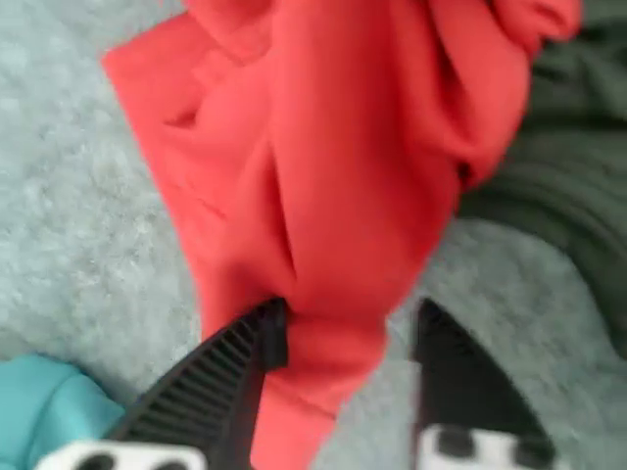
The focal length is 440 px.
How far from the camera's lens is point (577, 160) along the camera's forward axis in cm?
13.9

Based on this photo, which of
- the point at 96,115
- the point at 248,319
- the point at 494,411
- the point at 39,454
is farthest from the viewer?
the point at 96,115

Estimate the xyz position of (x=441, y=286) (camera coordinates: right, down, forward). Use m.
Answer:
(0.045, 0.018, 0.155)

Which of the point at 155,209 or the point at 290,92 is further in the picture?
the point at 155,209

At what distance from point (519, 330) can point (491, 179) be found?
5.2 cm

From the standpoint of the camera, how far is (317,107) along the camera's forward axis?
4.89 inches

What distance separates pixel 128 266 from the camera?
178 millimetres

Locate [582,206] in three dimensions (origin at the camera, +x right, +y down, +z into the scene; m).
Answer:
(0.084, -0.009, 0.138)

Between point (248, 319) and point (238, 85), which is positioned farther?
point (238, 85)

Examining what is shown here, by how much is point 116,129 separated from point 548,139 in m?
0.16

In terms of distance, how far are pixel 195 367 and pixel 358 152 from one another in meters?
0.07

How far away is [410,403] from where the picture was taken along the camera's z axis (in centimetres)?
15.9

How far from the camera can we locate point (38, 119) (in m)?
0.18

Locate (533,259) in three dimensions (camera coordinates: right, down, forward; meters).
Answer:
(0.074, 0.008, 0.149)

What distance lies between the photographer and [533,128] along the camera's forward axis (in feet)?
0.47

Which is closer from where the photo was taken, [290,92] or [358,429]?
[290,92]

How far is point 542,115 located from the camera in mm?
142

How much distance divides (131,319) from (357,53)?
0.13 m

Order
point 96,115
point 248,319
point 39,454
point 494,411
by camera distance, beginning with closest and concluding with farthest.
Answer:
point 494,411 → point 248,319 → point 39,454 → point 96,115

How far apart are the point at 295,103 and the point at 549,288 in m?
0.10

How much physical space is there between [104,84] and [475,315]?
0.16 metres

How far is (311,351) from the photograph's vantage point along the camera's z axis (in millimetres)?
142

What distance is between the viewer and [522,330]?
0.15 meters
